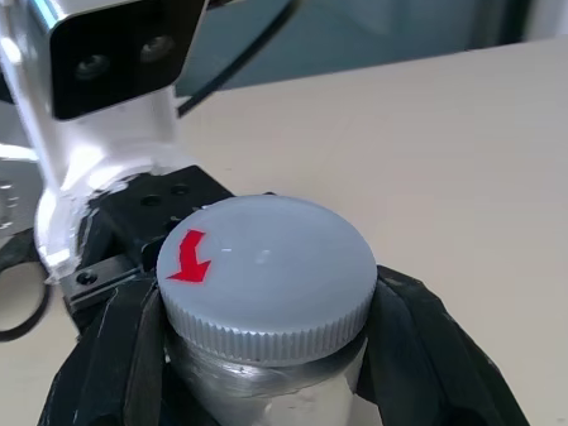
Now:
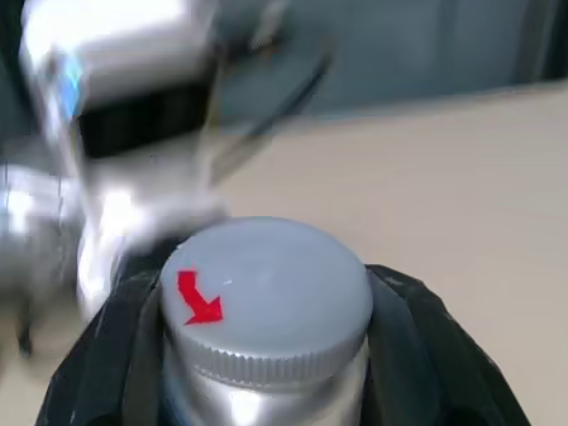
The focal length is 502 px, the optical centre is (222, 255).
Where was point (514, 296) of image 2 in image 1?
[484, 244]
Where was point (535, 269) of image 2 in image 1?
[503, 218]
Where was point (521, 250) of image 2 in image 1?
[489, 200]
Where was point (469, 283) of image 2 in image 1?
[440, 233]
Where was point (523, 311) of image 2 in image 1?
[493, 258]
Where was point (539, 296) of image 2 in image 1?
[509, 243]
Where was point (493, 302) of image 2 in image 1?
[465, 251]
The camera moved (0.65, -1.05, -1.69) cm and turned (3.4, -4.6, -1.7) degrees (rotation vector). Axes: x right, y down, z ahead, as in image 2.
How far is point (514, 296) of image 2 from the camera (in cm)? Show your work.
Same point in image 1: (484, 244)
Lens distortion: small
Corrected for the turn = (484, 244) rotated by (-3.4, 4.6, 1.7) degrees = (538, 283)
Disparity in x = 538 - 514 = 24 px
Pixels from centre = 538 - 222 = 316 px
Depth = (focal length * move right - pixels from centre * move ahead) / disparity = (502 * 0.65 - 316 * (-1.69)) / 24 = (326.3 - (-534.04)) / 24 = 860.34 / 24 = 35.8 cm
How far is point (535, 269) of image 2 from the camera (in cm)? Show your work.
Same point in image 1: (503, 218)
Lens distortion: small
Corrected for the turn = (503, 218) rotated by (-3.4, 4.6, 1.7) degrees = (558, 256)
Disparity in x = 558 - 535 = 23 px
Pixels from centre = 558 - 222 = 336 px
Depth = (focal length * move right - pixels from centre * move ahead) / disparity = (502 * 0.65 - 336 * (-1.69)) / 23 = (326.3 - (-567.84)) / 23 = 894.14 / 23 = 38.9 cm
